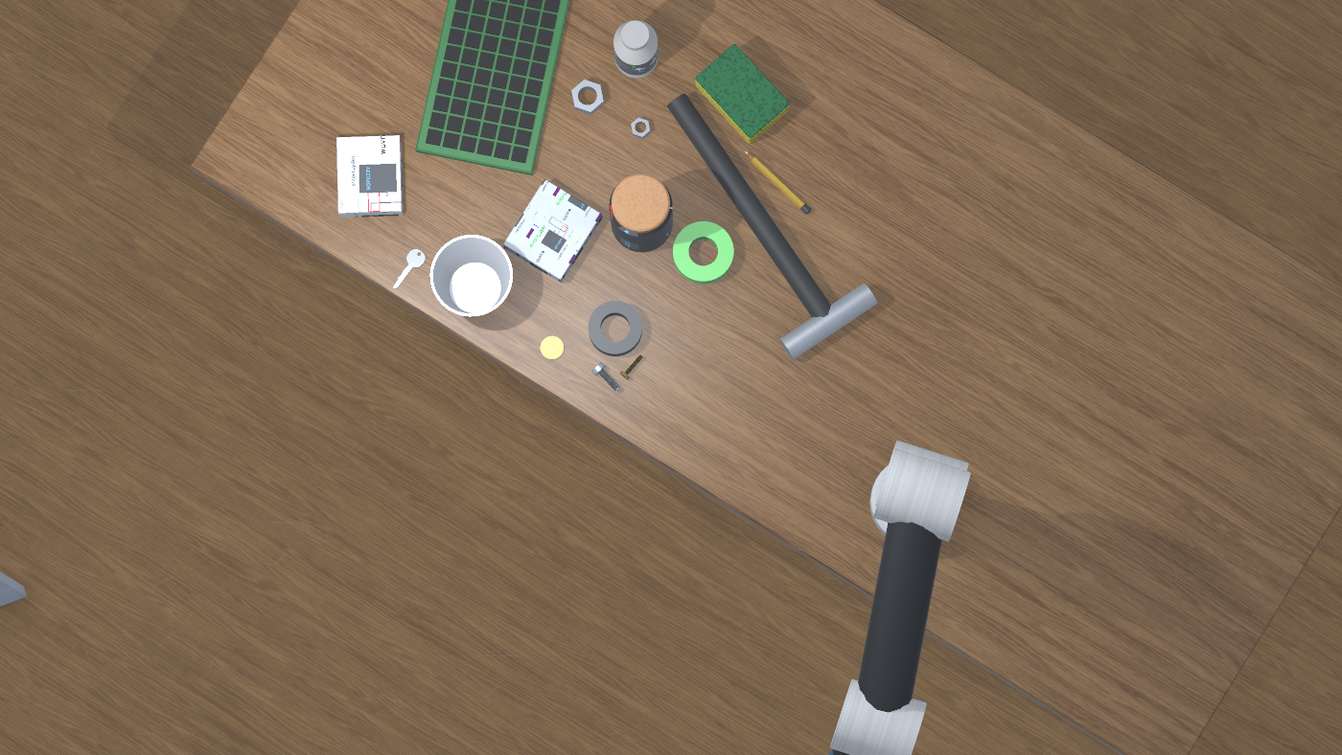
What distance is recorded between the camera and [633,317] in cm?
475.3

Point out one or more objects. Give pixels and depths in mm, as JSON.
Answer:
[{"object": "nut", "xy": [583, 87], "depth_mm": 4792}, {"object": "sponge", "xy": [742, 94], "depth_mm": 4767}]

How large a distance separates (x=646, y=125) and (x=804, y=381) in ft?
1.081

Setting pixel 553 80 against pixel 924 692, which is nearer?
pixel 553 80

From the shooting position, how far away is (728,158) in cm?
477.6

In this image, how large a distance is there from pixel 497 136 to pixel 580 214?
12.6cm

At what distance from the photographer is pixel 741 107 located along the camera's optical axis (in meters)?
4.765

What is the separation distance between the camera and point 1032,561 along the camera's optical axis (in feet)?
15.526

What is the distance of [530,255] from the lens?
475.5 centimetres

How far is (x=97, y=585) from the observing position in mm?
5619

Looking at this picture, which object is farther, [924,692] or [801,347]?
[924,692]

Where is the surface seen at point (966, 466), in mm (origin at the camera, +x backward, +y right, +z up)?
(-4552, 306, -92)

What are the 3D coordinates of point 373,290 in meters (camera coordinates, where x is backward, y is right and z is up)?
(-5.671, -0.384, 0.112)

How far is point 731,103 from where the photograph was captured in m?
4.766

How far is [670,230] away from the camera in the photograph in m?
4.759

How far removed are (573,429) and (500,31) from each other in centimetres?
95.3

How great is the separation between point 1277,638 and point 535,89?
1386 millimetres
